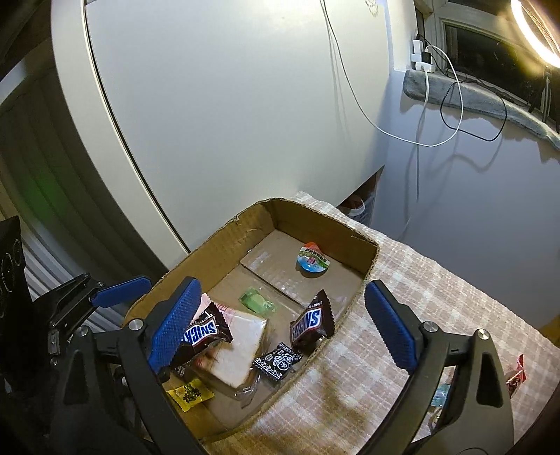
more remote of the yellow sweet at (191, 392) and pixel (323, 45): pixel (323, 45)
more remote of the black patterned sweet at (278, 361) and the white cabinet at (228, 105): white cabinet
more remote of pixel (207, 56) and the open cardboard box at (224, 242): open cardboard box at (224, 242)
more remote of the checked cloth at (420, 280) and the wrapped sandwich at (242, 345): checked cloth
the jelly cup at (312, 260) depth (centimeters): 25
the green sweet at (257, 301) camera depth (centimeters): 24
